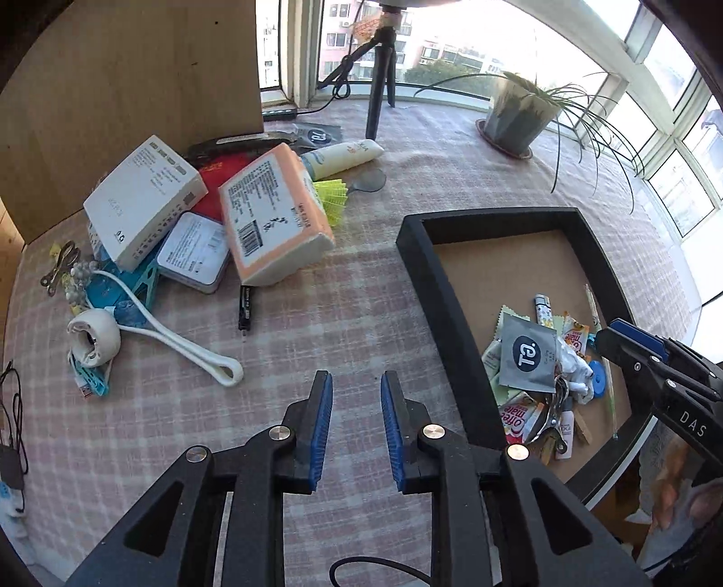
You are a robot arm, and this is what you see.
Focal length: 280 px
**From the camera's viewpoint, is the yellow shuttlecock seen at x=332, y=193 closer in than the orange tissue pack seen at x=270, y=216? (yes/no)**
No

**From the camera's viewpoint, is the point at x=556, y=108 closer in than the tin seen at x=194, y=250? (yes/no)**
No

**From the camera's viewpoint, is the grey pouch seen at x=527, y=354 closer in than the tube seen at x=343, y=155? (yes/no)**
Yes

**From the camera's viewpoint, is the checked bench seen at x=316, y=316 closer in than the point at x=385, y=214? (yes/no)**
Yes

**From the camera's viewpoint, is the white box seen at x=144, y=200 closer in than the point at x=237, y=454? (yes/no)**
No

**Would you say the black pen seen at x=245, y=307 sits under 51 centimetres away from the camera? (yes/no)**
Yes

